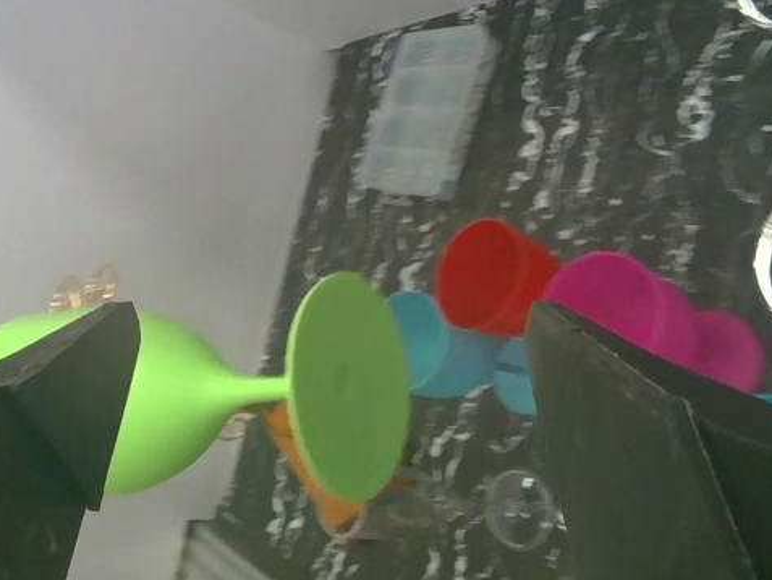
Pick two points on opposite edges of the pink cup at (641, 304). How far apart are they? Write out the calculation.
Real size ≈ 8.9 cm
Edges: (564, 267), (696, 331)
Size in the image = √((696 - 564)² + (331 - 267)²) = 147 px
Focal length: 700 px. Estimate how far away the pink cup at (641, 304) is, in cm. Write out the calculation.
Depth = focal length · real size / size in the image = 700 · 8.9 / 147 = 42.4 cm
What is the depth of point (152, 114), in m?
0.960
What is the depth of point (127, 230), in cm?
94.4
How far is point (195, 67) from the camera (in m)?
0.996
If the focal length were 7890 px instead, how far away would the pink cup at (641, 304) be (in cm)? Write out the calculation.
Depth = focal length · real size / size in the image = 7890 · 8.9 / 147 = 477.7 cm
